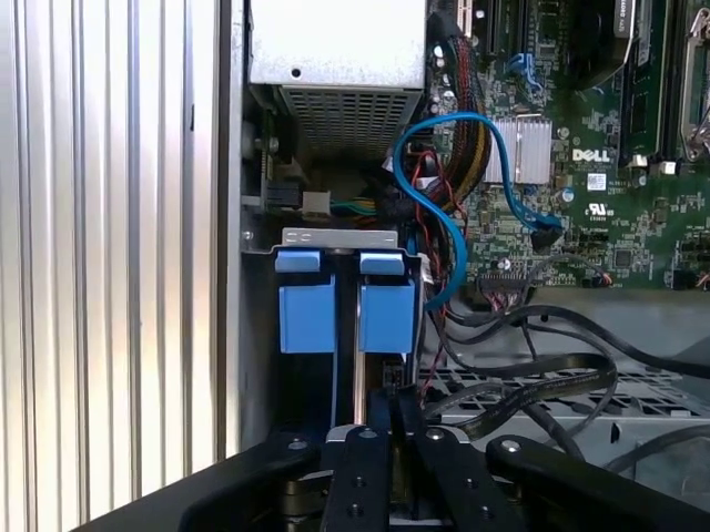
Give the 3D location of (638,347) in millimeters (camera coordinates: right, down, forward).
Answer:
(212, 56, 324)

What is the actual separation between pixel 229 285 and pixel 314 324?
36mm

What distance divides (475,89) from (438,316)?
0.494 feet

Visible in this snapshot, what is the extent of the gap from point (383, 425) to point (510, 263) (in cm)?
22.0

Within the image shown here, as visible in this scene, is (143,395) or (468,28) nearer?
(468,28)

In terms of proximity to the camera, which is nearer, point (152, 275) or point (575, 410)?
point (575, 410)

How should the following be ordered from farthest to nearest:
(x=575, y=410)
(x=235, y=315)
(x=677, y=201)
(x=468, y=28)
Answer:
1. (x=677, y=201)
2. (x=468, y=28)
3. (x=575, y=410)
4. (x=235, y=315)

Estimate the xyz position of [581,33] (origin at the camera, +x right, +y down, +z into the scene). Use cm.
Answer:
(13.9, -14.6, 26.5)

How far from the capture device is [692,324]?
12.76 inches

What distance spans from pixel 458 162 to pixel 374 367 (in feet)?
0.421

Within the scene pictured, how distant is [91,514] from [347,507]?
34.6 centimetres

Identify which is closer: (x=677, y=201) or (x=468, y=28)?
(x=468, y=28)

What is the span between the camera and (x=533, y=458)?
0.312 feet

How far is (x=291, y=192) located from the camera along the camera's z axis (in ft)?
0.604

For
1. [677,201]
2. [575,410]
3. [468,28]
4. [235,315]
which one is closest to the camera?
[235,315]

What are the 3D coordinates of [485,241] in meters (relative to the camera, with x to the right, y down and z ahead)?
(0.091, -0.021, 0.305)

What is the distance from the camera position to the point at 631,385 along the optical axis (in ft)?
0.932

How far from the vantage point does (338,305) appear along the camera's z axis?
179 millimetres

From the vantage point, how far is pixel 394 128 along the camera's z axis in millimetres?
208

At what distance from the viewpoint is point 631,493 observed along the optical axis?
8.2 centimetres

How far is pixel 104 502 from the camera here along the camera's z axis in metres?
0.327

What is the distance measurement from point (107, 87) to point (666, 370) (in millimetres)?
426

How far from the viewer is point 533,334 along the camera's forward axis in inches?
12.63
